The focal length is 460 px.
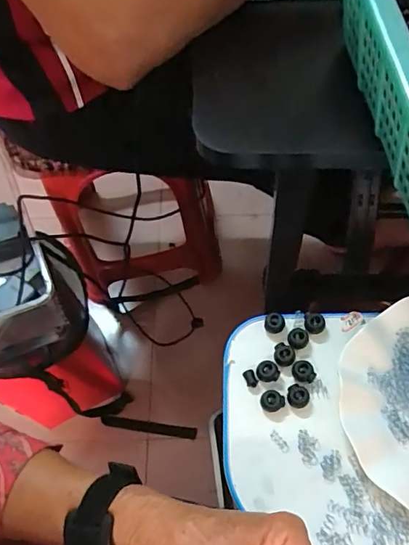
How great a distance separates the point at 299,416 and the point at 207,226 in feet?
2.378

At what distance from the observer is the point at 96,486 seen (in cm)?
28.6

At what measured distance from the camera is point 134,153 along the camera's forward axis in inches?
30.91

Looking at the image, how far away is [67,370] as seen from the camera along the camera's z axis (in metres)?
0.889

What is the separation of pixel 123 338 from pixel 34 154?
19.18 inches

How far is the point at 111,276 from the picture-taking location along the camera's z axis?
1095 mm

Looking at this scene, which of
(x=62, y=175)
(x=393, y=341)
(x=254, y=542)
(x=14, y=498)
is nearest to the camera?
(x=254, y=542)

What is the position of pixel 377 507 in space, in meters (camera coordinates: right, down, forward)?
(0.130, 0.176, 0.301)

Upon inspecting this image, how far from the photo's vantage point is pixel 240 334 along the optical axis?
393 mm

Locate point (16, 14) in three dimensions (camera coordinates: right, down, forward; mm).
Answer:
(-204, -271, 614)

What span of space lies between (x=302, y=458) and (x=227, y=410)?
7.2cm

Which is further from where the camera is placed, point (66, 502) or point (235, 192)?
point (235, 192)

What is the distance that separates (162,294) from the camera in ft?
3.803

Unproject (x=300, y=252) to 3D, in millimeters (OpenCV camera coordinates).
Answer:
(114, -17, 543)

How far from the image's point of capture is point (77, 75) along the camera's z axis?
2.289 ft

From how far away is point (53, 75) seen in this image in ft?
2.251

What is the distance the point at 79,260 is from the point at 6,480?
786 mm

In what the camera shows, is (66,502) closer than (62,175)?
Yes

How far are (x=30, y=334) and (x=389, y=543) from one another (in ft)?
2.017

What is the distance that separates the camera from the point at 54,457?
12.53 inches

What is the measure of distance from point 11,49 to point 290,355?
0.536 meters

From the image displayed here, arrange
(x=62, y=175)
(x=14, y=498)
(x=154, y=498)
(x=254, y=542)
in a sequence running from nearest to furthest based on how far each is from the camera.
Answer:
(x=254, y=542)
(x=154, y=498)
(x=14, y=498)
(x=62, y=175)
